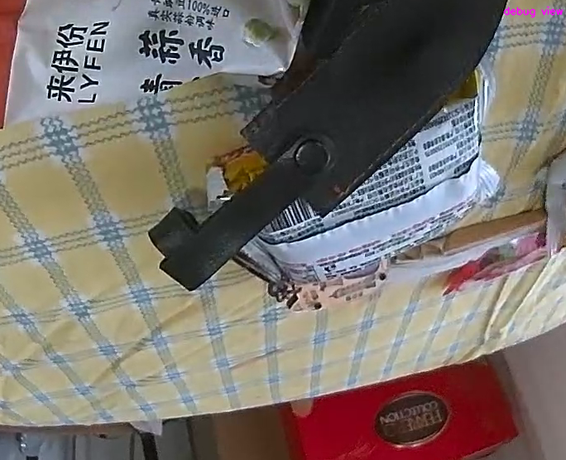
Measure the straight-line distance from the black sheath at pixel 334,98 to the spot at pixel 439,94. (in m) about 0.031 meters
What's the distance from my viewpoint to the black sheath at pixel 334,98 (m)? about 0.137 meters
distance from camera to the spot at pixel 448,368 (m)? about 0.716 meters
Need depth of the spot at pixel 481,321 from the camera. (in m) about 0.365 meters
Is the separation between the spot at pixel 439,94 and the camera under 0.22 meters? yes
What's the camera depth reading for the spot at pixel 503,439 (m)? about 0.652 meters
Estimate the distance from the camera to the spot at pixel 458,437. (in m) about 0.648 meters
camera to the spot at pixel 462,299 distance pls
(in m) about 0.323 meters
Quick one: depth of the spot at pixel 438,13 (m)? about 0.130 meters
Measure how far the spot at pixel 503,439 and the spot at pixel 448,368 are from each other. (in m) about 0.142 meters
